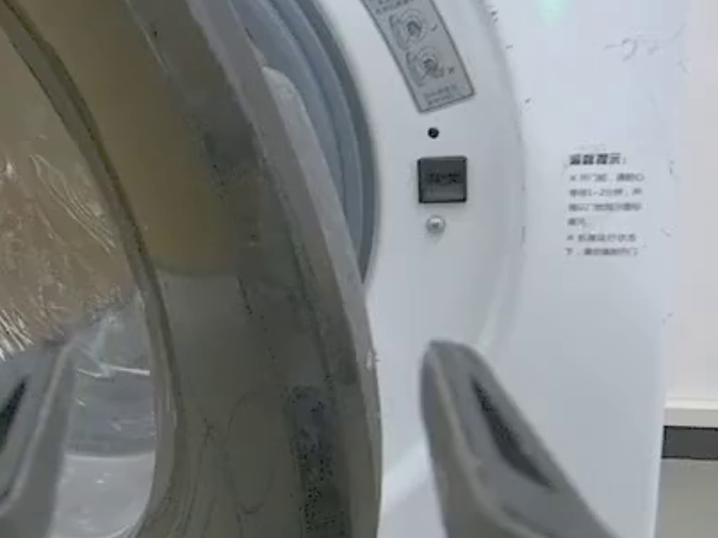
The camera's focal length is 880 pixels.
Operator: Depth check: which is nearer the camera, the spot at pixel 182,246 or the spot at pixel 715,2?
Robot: the spot at pixel 182,246
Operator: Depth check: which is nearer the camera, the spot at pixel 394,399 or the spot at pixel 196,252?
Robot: the spot at pixel 196,252
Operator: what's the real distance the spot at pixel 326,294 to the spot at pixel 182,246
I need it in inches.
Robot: 1.4 inches
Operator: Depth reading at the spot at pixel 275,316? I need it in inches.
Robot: 8.1 inches
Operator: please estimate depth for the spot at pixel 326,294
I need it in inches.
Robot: 8.0 inches
